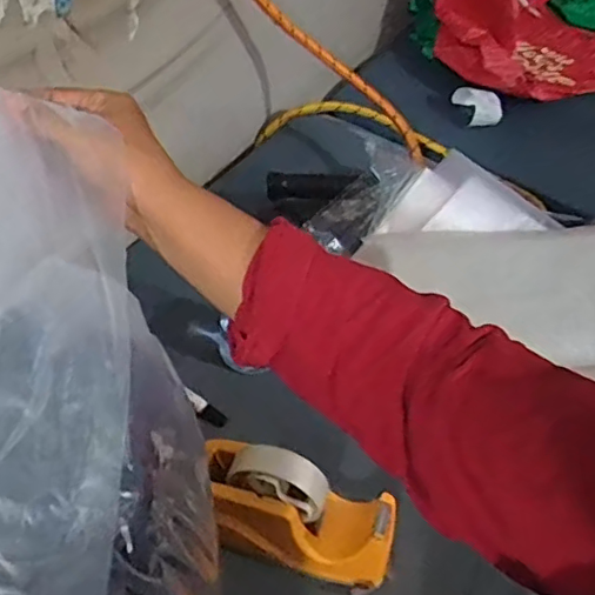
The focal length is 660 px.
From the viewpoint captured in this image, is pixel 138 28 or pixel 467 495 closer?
pixel 467 495

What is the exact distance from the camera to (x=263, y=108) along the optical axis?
0.969 meters

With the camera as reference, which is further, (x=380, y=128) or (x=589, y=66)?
(x=589, y=66)

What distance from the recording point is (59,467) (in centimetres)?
30.8

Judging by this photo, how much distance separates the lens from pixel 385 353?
363mm

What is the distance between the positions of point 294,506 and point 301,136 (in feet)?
1.996

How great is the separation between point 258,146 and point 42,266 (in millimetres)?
694

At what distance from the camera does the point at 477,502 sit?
0.335 m

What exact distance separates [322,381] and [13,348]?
0.170 metres

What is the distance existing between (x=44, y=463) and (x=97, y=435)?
1.04 inches

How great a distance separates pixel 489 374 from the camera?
1.134 ft

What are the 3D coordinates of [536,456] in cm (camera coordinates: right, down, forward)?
(10.6, 7.0, 29.6)

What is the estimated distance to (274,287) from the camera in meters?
0.382

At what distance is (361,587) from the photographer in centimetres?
60.5

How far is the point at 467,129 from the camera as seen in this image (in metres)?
1.186

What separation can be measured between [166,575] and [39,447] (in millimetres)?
91

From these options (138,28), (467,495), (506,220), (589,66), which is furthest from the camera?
(589,66)

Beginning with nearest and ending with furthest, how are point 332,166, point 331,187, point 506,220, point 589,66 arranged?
point 331,187, point 506,220, point 332,166, point 589,66

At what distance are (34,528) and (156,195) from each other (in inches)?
7.50

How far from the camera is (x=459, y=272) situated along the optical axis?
0.786 m

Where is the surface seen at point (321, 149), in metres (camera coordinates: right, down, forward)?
(0.037, -0.225, 0.997)

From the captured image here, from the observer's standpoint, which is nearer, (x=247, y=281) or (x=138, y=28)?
(x=247, y=281)

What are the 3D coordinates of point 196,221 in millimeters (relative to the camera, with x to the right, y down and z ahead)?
(-60, -45, 392)
